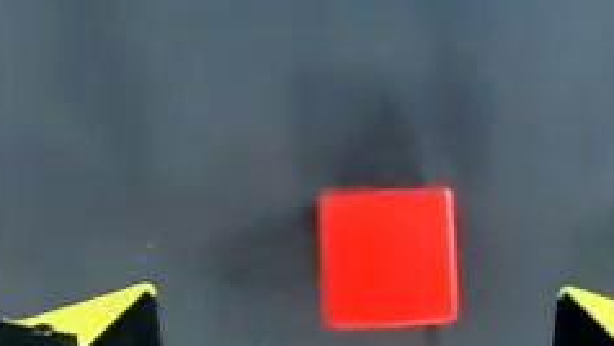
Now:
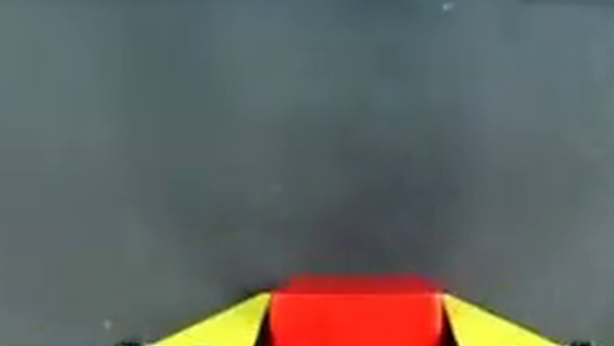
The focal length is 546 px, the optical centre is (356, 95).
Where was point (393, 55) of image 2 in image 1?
[386, 22]
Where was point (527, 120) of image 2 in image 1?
[495, 72]
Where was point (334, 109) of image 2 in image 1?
[340, 64]
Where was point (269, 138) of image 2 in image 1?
[289, 87]
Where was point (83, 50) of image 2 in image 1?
[129, 21]
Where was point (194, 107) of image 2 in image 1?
[226, 64]
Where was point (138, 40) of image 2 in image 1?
[177, 12]
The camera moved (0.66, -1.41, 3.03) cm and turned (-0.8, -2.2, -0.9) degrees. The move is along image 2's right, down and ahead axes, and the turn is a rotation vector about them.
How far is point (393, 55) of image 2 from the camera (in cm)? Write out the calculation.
Same point in image 1: (386, 22)
Lens distortion: small
Corrected for the turn = (386, 22) rotated by (0.8, 2.2, 0.9) degrees = (408, 15)
Disparity in y = 15 - 55 = -40 px
Pixels from centre = 15 - 95 = -80 px
Depth = (focal length * move down - pixels from centre * move ahead) / disparity = (546 * (-1.41) - (-80) * 3.03) / (-40) = (-769.86 - (-242.4)) / (-40) = -527.46 / (-40) = 13.2 cm
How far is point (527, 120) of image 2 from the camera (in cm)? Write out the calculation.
Same point in image 1: (495, 72)
Lens distortion: too large to triangulate
Depth by eye: about 12.3 cm
